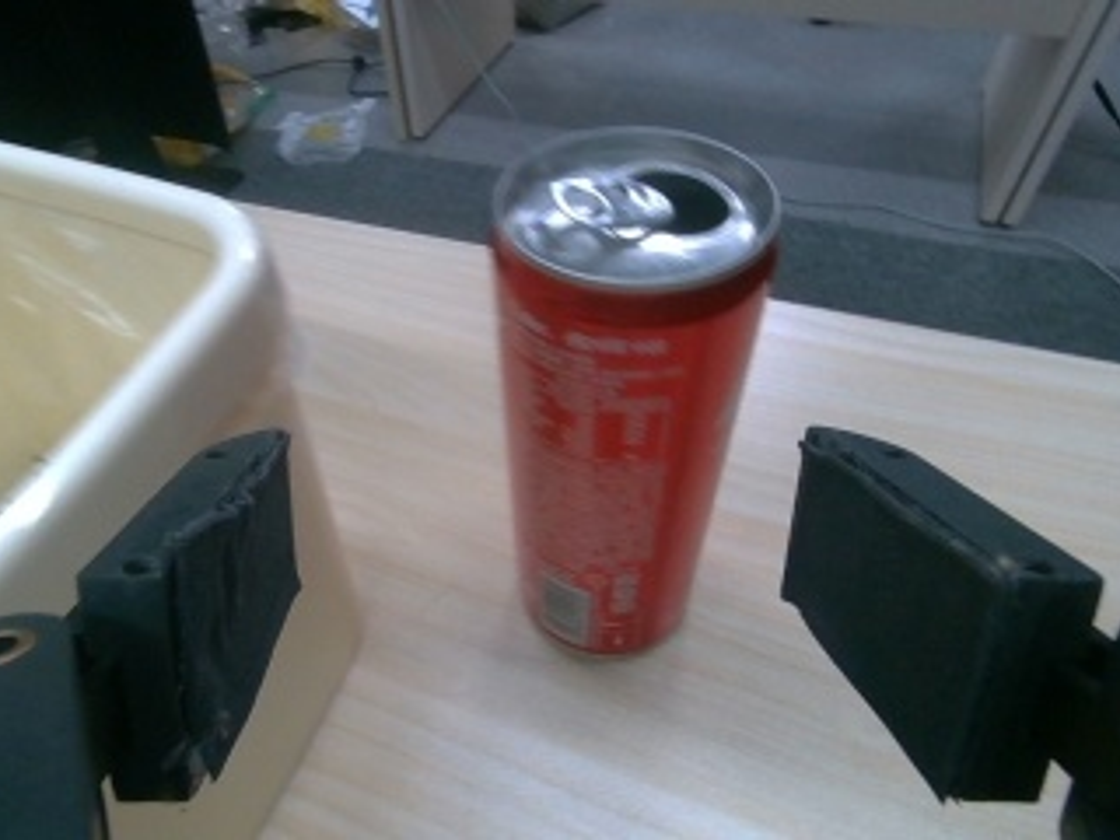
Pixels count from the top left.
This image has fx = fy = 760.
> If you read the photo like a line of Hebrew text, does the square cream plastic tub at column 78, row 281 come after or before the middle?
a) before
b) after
b)
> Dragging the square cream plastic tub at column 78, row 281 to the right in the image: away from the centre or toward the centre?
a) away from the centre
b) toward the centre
b)
